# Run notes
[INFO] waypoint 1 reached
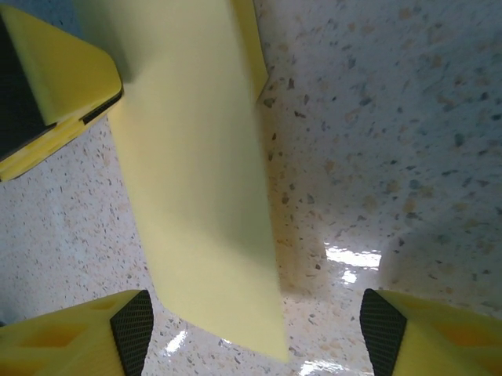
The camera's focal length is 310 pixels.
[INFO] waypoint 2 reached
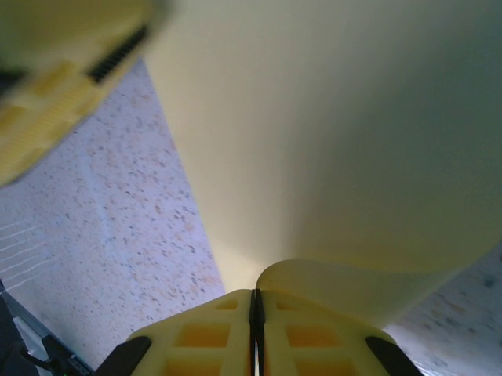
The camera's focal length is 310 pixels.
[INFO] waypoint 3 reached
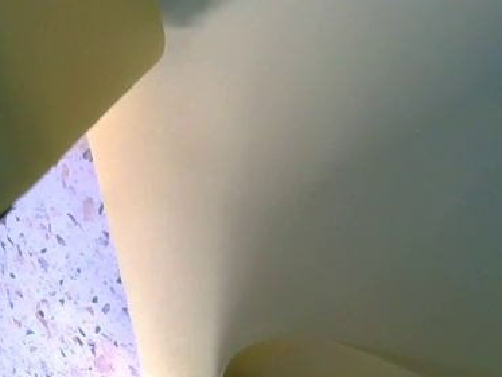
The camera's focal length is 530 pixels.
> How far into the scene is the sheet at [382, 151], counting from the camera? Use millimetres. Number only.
67
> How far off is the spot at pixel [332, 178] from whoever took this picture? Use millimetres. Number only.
71
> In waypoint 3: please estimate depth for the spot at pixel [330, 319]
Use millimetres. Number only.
78
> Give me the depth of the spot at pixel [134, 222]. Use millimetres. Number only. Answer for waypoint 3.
94
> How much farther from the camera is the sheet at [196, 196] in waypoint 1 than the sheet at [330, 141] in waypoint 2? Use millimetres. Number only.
48
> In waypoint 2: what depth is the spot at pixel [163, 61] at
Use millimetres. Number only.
107
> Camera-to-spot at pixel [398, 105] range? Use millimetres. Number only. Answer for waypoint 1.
84
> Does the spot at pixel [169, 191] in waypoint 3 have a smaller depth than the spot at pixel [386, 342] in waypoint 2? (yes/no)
no
